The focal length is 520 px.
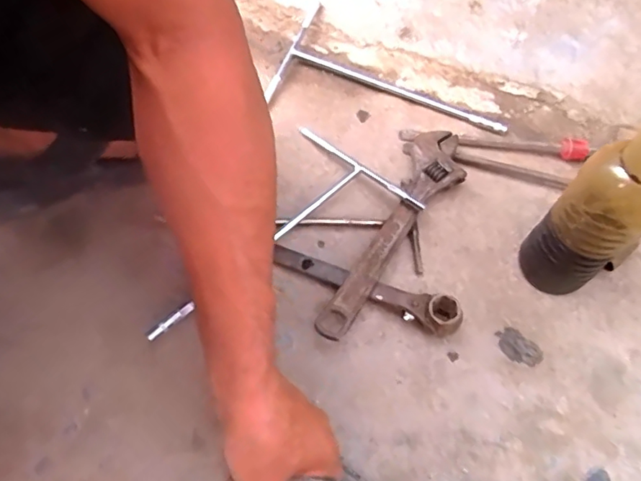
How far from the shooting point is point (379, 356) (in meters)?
0.518

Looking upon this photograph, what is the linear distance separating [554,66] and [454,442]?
488mm

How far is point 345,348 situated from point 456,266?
15.4 centimetres

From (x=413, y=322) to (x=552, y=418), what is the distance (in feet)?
0.526

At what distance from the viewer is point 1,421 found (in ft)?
1.597

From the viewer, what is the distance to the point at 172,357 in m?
0.504

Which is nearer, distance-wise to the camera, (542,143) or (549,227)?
(549,227)

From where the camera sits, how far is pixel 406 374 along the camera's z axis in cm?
51.1

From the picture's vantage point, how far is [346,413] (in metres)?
0.491

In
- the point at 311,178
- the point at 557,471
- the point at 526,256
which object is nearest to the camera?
the point at 557,471

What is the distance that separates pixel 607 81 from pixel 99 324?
0.678 m

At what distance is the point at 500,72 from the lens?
0.677m

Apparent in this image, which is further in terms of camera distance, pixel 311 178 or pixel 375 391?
pixel 311 178

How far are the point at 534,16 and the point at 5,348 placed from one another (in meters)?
0.730

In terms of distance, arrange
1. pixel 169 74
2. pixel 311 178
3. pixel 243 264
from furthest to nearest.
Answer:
1. pixel 311 178
2. pixel 243 264
3. pixel 169 74

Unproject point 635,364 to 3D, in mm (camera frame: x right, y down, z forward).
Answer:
(322, 127, 518)

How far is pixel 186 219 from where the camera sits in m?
0.347

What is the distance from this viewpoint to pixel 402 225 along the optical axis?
0.557 metres

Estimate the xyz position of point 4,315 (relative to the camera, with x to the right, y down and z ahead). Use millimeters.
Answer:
(-307, 73, 524)

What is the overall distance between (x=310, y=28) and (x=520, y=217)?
0.379m

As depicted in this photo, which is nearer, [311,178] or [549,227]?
[549,227]

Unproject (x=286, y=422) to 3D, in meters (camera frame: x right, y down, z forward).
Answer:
(-0.024, 0.127, 0.366)

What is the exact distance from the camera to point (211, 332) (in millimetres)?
361
